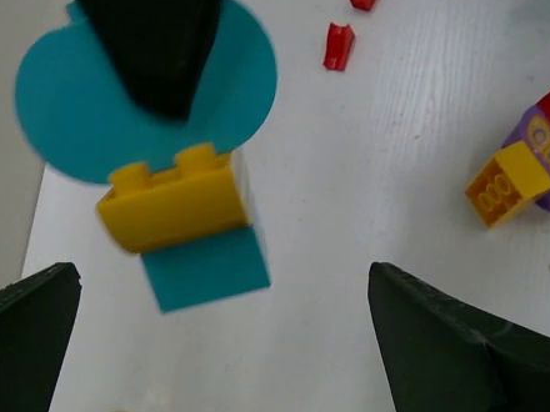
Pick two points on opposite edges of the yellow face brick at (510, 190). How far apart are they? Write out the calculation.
Actual size ≈ 3.3 cm
Edges: (490, 162), (523, 208)
Apparent size = sqrt((523 - 490)^2 + (208 - 162)^2) = 57 px
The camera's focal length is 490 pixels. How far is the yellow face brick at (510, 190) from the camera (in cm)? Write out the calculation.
Depth = focal length * actual size / apparent size = 490 * 3.3 / 57 = 28.4 cm
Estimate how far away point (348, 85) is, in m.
0.393
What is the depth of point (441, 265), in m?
0.345
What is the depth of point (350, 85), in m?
0.391
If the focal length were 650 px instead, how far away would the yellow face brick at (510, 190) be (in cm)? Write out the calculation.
Depth = focal length * actual size / apparent size = 650 * 3.3 / 57 = 37.6 cm
